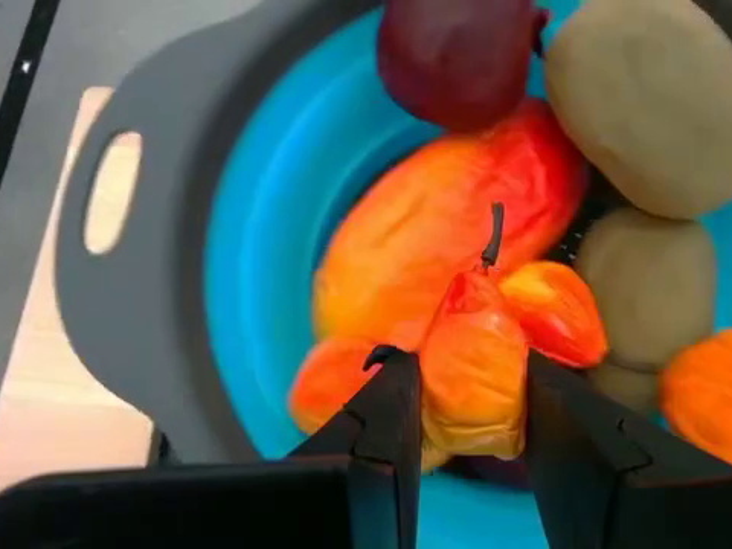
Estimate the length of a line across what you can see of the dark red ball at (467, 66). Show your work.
Actual span ≈ 4.4 cm
Edges: (378, 66), (528, 66)
Apparent span = 528 - 378 = 150 px
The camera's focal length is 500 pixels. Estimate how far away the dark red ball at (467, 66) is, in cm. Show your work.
Distance = focal length * actual span / apparent span = 500 * 4.4 / 150 = 14.7 cm
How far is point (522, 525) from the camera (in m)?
0.134
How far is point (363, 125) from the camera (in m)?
0.175
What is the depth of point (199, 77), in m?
0.133
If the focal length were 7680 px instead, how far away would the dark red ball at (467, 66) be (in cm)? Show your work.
Distance = focal length * actual span / apparent span = 7680 * 4.4 / 150 = 225.3 cm
